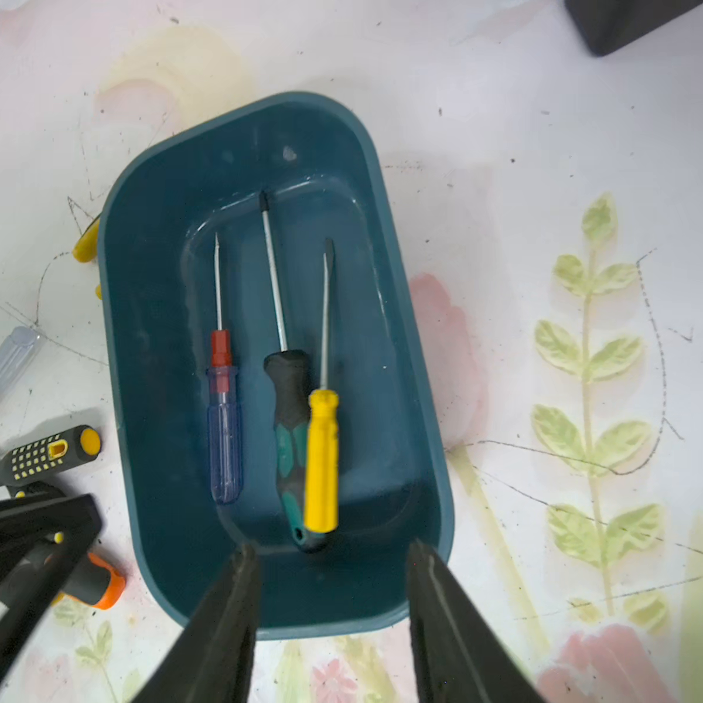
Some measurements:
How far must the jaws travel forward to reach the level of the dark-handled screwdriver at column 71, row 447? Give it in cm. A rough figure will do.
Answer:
15cm
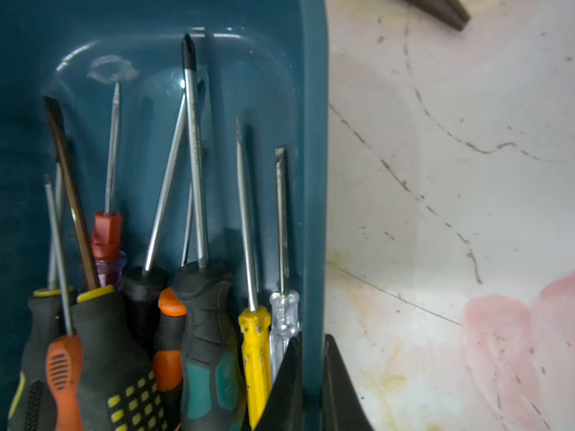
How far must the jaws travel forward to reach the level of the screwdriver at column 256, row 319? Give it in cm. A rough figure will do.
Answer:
2cm
